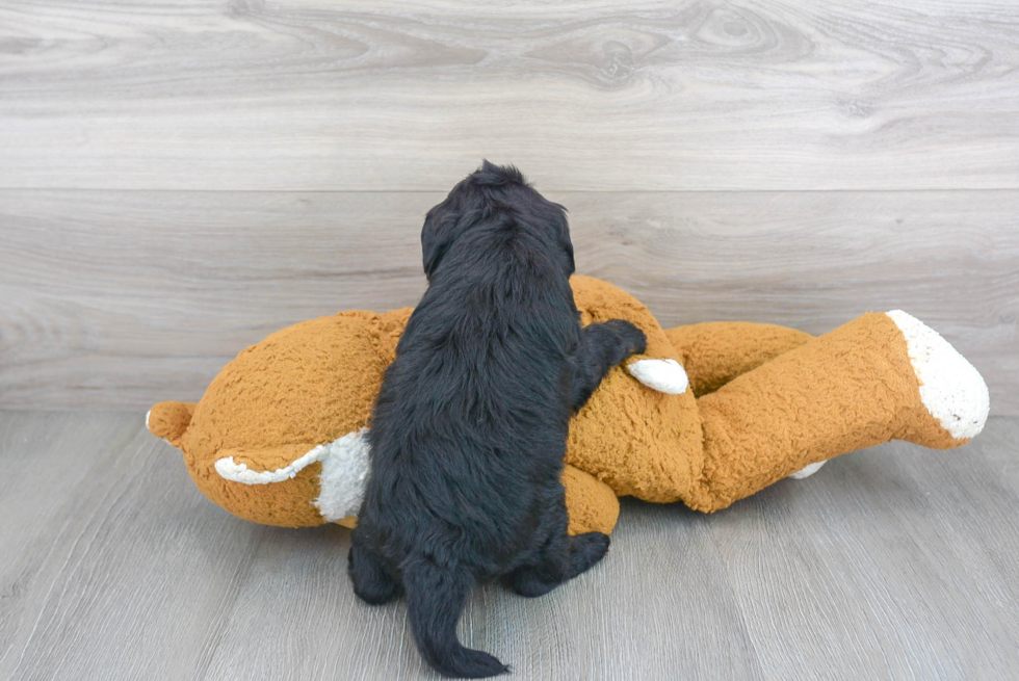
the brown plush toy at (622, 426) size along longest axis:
25.2 inches
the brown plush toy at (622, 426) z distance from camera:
30.4 inches
